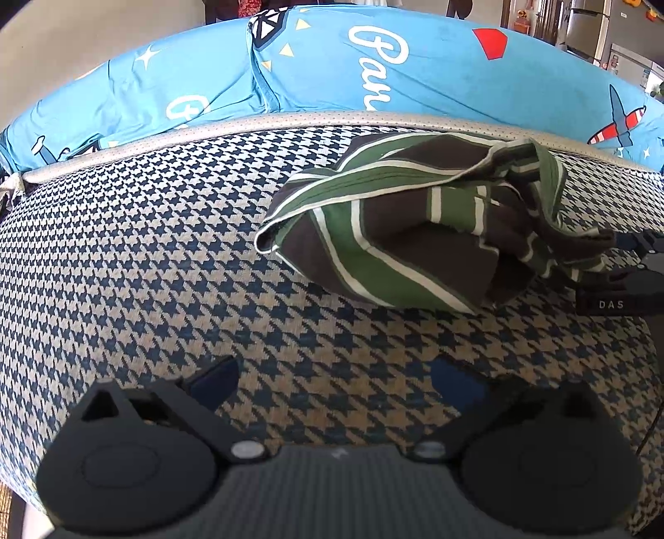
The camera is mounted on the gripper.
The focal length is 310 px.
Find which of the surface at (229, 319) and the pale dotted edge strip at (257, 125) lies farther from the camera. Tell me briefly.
The pale dotted edge strip at (257, 125) is the more distant one.
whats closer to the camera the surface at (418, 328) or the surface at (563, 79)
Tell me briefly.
Should be the surface at (418, 328).
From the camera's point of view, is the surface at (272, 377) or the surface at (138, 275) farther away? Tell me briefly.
The surface at (138, 275) sits farther back.
